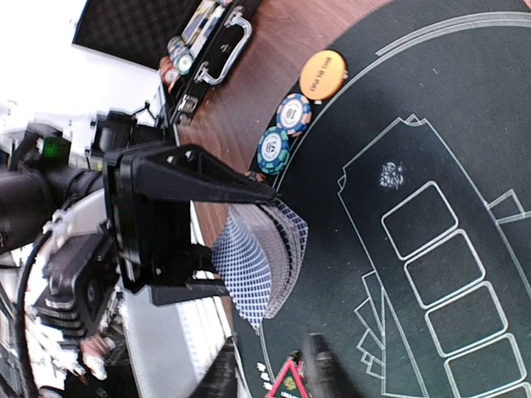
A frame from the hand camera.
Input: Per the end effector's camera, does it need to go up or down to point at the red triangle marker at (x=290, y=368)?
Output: Down.
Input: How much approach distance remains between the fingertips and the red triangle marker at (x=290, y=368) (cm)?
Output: Roughly 7.4 cm.
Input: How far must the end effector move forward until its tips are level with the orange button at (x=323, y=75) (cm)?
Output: Roughly 18.8 cm.
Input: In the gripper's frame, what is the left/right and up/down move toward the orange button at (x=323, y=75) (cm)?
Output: Right: 4.5 cm; up: 9.4 cm.
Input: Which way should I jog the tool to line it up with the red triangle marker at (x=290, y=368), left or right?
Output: Right.
